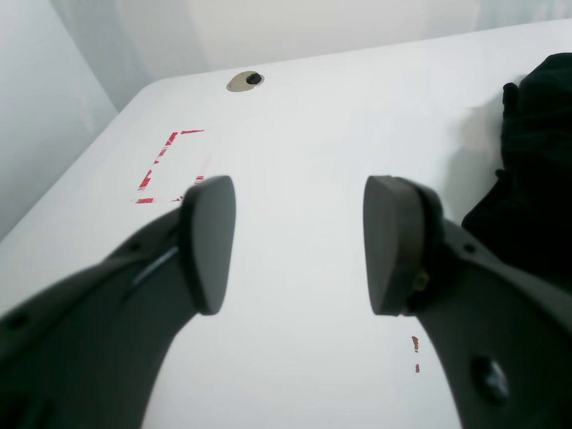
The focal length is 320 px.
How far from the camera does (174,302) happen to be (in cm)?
8.6

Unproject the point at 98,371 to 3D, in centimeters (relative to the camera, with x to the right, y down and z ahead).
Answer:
(-3.6, 3.0, 6.4)

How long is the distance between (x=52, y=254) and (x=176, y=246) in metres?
0.363

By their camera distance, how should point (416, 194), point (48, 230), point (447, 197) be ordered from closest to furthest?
point (416, 194) < point (447, 197) < point (48, 230)

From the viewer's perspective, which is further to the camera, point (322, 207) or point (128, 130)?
point (128, 130)

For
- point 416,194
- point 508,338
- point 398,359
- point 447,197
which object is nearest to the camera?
point 508,338

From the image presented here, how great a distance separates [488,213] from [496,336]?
0.739 ft

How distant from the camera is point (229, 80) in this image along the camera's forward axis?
0.624 m

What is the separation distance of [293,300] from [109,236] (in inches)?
9.11

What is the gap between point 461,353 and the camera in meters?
0.073

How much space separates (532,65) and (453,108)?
149mm

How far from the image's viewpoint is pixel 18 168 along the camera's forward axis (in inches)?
23.92

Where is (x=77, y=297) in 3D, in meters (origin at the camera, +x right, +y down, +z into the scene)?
(-0.039, 0.015, 0.063)

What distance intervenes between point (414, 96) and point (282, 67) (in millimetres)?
284

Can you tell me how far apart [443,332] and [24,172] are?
2.454 ft

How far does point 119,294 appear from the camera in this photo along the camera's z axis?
70 mm

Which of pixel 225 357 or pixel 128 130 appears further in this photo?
pixel 128 130

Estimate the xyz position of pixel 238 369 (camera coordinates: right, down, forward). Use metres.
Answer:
(-0.032, 0.107, 0.225)

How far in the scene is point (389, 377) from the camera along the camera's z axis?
7.71 inches

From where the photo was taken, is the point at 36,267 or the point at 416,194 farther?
the point at 36,267

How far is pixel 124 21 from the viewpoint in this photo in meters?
0.657

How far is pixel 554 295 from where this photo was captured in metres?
0.057

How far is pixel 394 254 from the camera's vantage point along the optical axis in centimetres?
8.2
